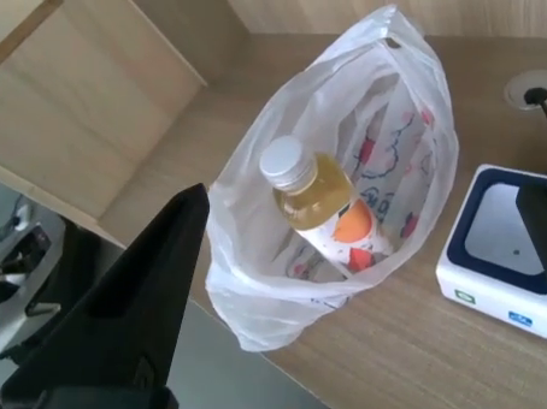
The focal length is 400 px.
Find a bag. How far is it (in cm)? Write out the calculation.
Location: (246, 300)
Opposite edges: (206, 289), (447, 85)
Apparent span = √((447 - 206)² + (289 - 85)²) = 316 px
Physical span ≈ 32.0 cm
Distance = focal length × physical span / apparent span = 400 × 32.0 / 316 = 40.5 cm
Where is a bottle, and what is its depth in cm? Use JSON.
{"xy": [311, 191], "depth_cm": 29.3}
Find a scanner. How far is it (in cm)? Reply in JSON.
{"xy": [511, 260], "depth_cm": 29.9}
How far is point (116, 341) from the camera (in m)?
0.07
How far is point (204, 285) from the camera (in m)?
0.50
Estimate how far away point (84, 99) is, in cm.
62.5
